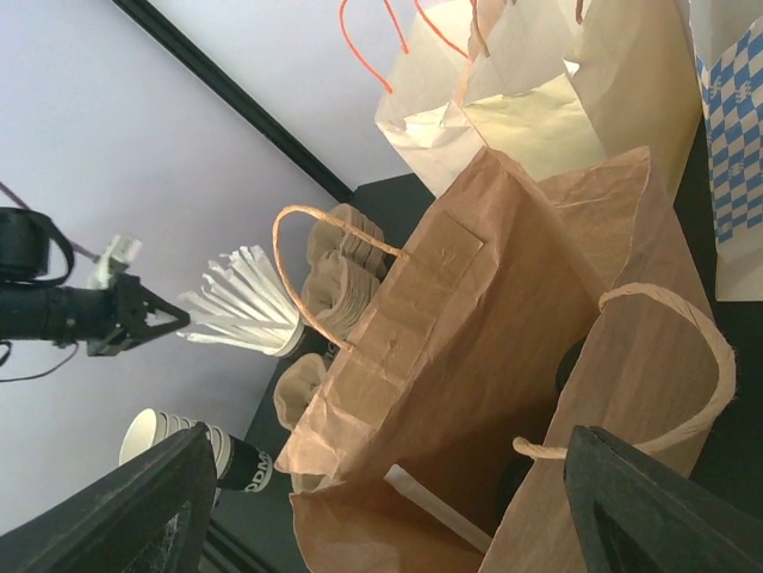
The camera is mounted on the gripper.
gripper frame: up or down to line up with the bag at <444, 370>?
down
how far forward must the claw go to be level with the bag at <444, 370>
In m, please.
0.217
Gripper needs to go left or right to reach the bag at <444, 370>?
right
